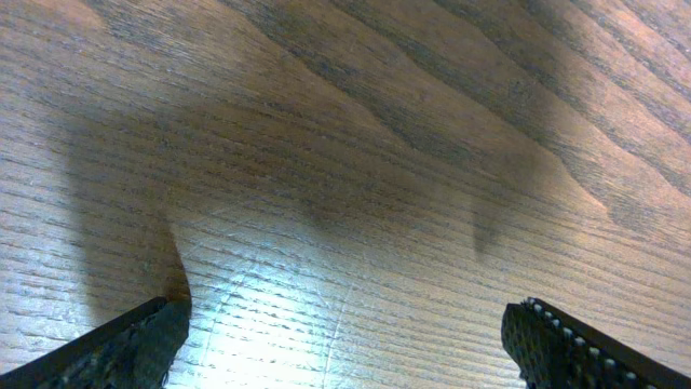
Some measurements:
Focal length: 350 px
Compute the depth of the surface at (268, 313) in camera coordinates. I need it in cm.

10.4 cm.

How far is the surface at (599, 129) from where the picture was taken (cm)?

11.4 cm.

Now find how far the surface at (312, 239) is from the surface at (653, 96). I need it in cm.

12.1 cm.

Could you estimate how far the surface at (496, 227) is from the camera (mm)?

114 mm.

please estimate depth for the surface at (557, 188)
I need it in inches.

4.6 in.

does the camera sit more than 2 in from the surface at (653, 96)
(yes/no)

Yes.

